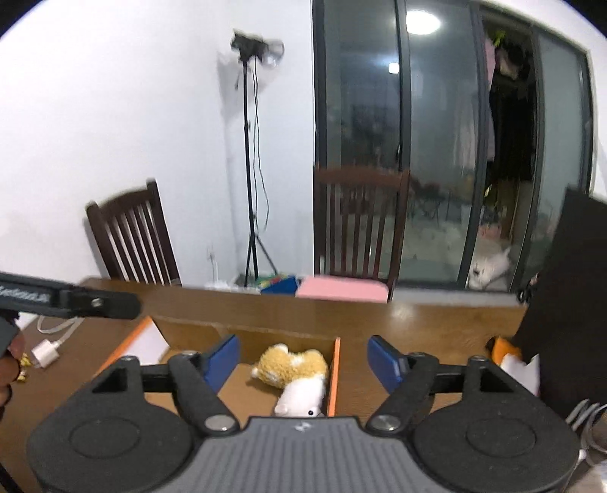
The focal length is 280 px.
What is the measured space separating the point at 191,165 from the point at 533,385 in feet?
5.304

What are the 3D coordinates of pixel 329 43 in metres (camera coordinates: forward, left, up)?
(1.404, -0.168, 1.531)

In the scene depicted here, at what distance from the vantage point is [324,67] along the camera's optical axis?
147.5cm

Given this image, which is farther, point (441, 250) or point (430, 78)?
point (441, 250)

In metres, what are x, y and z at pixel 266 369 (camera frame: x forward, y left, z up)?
(0.378, 0.053, -0.134)

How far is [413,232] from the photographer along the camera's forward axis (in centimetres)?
198.3

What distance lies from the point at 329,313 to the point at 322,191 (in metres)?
0.731

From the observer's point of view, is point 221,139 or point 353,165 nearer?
point 221,139

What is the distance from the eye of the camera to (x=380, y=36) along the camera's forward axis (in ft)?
4.345

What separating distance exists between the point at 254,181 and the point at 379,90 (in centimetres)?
104.4

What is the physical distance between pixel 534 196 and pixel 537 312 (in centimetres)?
191.7

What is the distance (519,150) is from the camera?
184.0 cm

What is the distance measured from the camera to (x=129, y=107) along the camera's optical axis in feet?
2.635

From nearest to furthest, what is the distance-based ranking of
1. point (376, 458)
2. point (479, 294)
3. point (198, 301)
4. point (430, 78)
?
point (376, 458)
point (198, 301)
point (430, 78)
point (479, 294)

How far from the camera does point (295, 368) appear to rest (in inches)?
14.35

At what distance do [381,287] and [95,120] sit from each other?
128.4 cm

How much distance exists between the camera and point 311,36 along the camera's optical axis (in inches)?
51.75

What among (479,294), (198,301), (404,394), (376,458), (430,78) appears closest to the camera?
(376,458)

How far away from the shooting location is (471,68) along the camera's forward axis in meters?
1.287

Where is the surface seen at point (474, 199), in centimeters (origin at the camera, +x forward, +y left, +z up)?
(168.3, -119.8, 52.8)

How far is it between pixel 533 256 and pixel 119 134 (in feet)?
9.260

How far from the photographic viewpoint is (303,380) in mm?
348

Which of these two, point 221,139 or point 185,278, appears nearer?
point 185,278
